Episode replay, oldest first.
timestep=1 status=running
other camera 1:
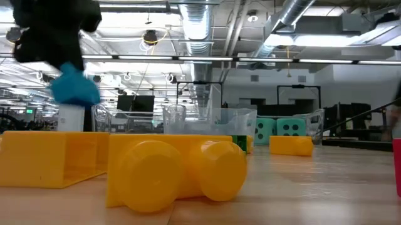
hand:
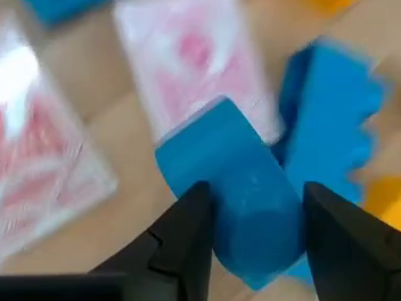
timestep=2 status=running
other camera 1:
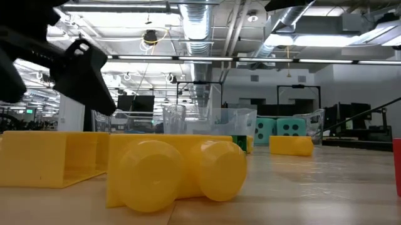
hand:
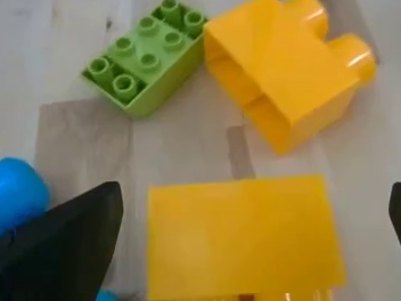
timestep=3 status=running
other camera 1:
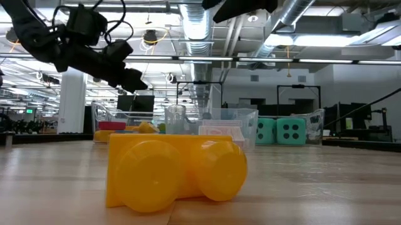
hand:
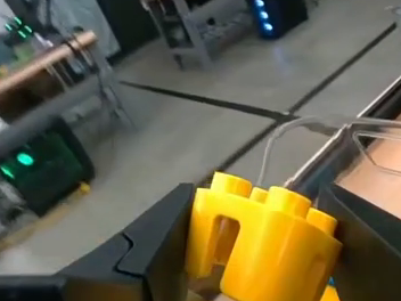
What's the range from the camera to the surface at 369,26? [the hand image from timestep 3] 286.6 centimetres
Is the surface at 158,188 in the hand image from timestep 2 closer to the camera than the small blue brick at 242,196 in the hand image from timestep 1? No
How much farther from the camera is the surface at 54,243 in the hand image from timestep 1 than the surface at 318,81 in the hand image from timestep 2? 4.4 centimetres
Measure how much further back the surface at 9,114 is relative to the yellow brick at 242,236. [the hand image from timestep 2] 6.2 centimetres
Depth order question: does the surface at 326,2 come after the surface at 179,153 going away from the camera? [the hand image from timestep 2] Yes
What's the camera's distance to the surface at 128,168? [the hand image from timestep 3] 266.8 centimetres
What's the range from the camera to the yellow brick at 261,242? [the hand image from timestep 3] 7.6 centimetres
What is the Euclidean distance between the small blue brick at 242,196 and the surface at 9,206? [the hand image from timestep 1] 12.1 centimetres
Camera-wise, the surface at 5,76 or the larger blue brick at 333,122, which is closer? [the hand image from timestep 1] The surface at 5,76
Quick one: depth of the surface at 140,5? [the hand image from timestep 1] 18.4 centimetres
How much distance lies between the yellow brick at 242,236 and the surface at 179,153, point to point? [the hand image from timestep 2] 5.9 centimetres
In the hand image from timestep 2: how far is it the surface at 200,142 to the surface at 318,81 6.0 centimetres
